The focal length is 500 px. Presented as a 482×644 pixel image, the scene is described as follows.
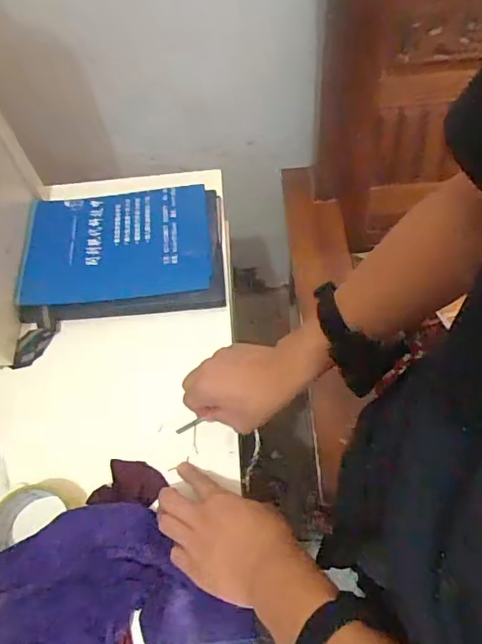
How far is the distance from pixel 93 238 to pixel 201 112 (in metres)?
0.447

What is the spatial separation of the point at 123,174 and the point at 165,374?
609 millimetres

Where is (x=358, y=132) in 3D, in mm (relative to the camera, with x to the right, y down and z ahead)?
(205, -329, 867)

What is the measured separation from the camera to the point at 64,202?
657mm

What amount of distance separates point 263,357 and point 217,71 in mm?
616

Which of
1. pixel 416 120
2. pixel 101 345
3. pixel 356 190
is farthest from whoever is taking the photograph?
pixel 356 190

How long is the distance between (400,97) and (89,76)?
517mm

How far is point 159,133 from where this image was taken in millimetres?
975

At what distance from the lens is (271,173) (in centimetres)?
111.6

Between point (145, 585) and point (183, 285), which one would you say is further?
point (183, 285)

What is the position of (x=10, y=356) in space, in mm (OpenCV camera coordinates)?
(-270, 41, 585)

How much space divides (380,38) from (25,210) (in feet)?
1.892

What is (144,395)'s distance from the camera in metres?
0.561

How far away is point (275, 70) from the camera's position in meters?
0.902

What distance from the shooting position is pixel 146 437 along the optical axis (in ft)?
1.759

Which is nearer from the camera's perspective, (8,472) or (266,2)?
(8,472)

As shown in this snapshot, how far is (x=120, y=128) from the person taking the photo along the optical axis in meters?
0.950

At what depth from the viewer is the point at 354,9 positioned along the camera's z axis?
0.715 m

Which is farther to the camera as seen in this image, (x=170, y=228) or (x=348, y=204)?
(x=348, y=204)

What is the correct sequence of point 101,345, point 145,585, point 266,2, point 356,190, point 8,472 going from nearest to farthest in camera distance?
point 145,585
point 8,472
point 101,345
point 266,2
point 356,190

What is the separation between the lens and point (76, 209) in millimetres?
653

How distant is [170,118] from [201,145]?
91 mm

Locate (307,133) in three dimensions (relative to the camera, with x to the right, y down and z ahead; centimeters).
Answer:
(14.0, -39.6, 104.9)
